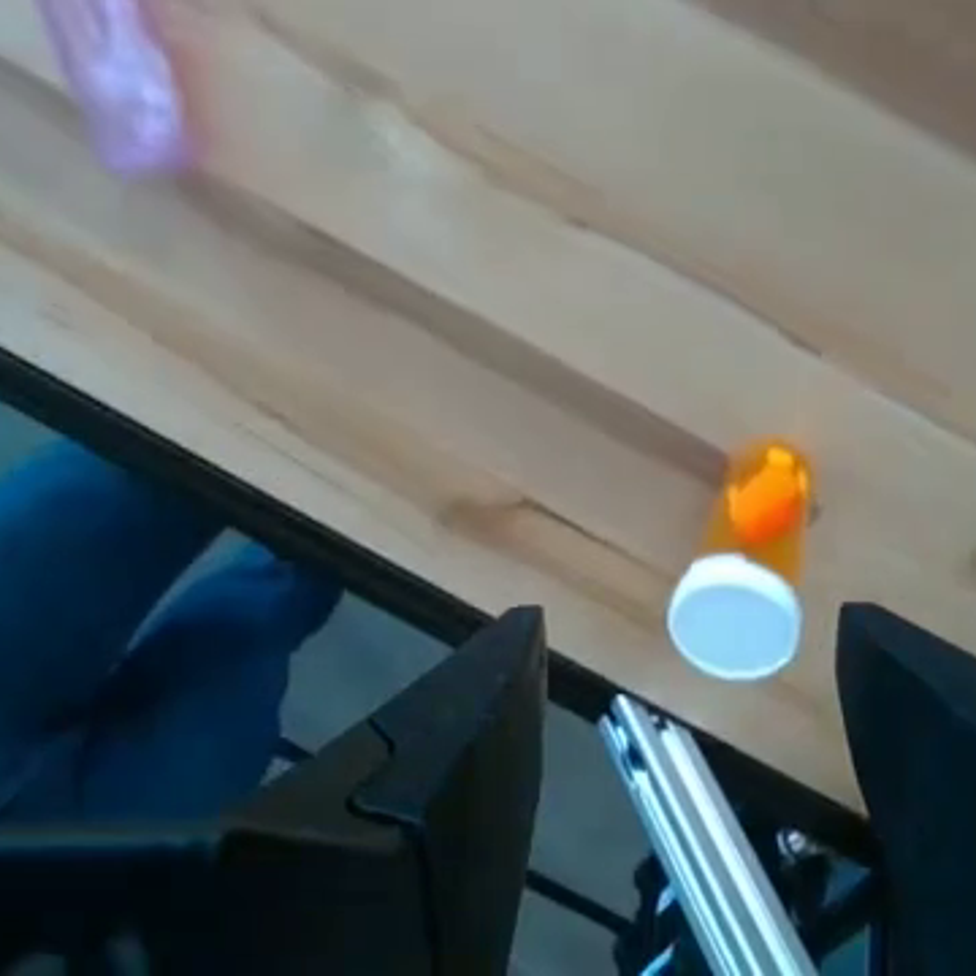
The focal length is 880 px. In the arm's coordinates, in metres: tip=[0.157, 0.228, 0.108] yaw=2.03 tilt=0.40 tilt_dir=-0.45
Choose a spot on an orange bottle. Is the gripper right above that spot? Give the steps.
Orange bottle: pixel (733, 619)
Where the gripper would land: (827, 295)
Gap right in the picture ≈ -0.005 m
Gap up in the picture ≈ -0.050 m
Picture right, in the arm's axes = (cos(yaw), sin(yaw)) = (cos(2.03), sin(2.03)) = (-0.443, 0.896)
Picture up, in the arm's axes = (-sin(yaw), cos(yaw)) = (-0.896, -0.443)
Move = gap right * picture right + gap up * picture up = -0.005 * (-0.443, 0.896) + (-0.050) * (-0.896, -0.443) = (0.047, 0.018) m
Target = tip + move = (0.157, 0.228) + (0.047, 0.018) = (0.204, 0.246) m
Distance to move = sqrt(0.047^2 + 0.018^2) = 0.050 m
Lined up (within 0.02 m)? 0.050 >= 0.02, so no
